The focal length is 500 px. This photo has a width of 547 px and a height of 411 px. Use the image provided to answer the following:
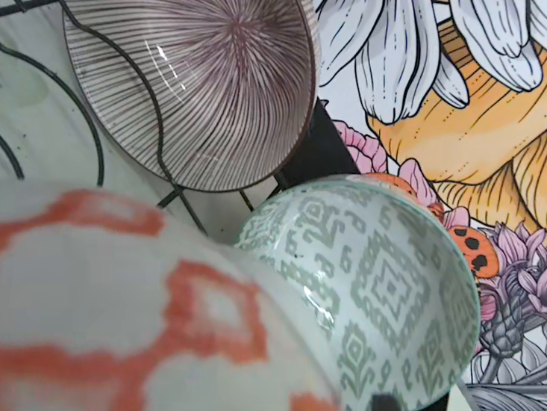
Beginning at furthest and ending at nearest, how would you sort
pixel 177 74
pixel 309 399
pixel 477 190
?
pixel 477 190 > pixel 177 74 > pixel 309 399

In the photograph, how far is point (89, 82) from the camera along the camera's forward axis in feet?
0.742

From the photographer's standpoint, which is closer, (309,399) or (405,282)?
(309,399)

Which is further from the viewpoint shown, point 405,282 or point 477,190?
point 477,190

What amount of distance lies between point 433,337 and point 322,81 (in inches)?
8.44

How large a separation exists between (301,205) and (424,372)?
0.312 feet

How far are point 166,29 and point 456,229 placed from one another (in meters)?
0.282

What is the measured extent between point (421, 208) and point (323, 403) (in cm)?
14.4

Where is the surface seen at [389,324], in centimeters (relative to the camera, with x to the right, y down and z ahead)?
(6.2, 5.8, 26.8)

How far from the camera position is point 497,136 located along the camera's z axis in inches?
13.82

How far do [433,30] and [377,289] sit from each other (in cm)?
17.6

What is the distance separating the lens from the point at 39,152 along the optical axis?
0.210 metres

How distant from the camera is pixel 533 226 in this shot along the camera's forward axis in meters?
0.377

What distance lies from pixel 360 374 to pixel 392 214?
7.7cm

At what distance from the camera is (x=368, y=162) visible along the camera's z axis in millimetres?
413

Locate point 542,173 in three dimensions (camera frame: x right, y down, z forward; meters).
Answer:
(0.201, -0.021, 0.351)

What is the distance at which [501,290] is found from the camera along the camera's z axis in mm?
420

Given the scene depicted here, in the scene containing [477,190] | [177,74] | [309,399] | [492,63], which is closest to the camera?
[309,399]

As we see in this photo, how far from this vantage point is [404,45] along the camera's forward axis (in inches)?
13.62

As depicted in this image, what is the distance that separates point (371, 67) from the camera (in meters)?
0.367

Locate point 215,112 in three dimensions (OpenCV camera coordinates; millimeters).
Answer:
(-26, -41, 238)

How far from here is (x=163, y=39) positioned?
9.49 inches
